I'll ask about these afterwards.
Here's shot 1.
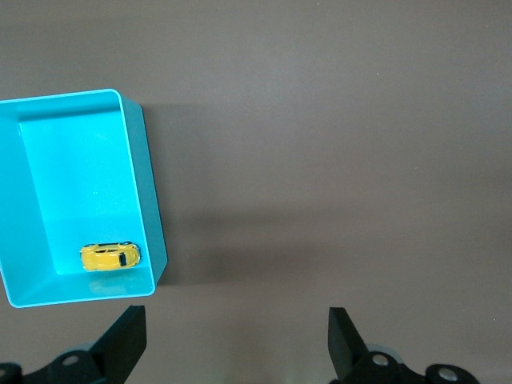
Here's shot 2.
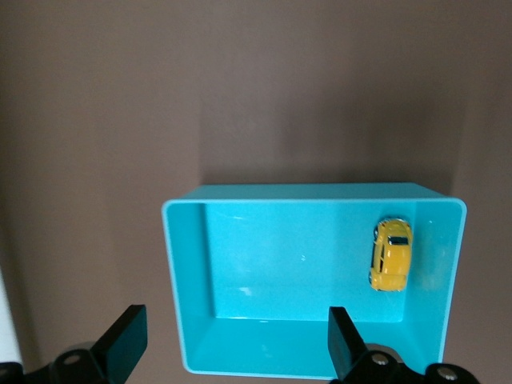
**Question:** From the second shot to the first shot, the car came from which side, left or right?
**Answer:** right

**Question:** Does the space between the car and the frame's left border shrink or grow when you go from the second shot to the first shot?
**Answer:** shrink

